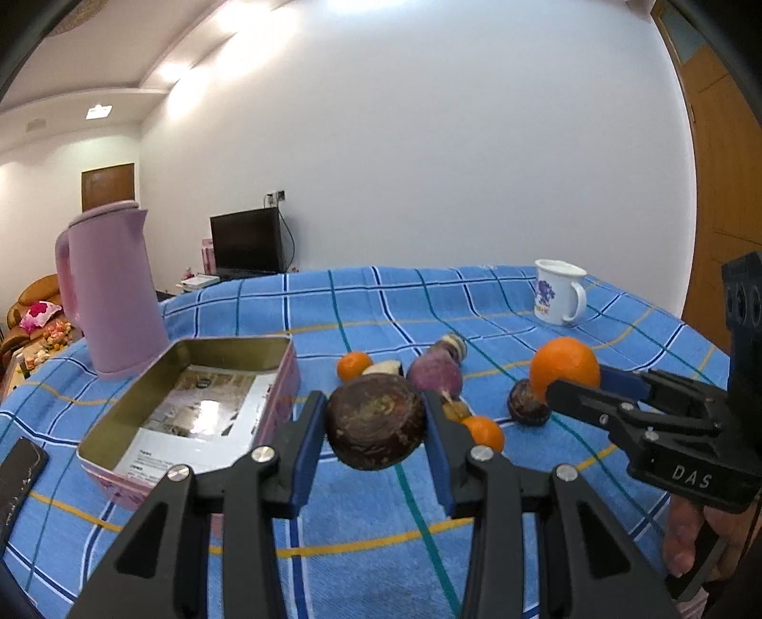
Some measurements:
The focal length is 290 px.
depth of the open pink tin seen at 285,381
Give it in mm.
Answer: ~240 mm
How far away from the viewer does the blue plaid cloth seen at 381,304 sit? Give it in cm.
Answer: ~46.8 cm
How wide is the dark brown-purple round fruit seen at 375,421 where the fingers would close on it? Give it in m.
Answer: ~0.039 m
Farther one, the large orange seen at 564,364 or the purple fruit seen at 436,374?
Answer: the purple fruit
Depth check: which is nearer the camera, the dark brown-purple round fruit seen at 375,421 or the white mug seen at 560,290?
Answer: the dark brown-purple round fruit
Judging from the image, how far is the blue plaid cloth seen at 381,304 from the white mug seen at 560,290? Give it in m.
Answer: ~0.301 m
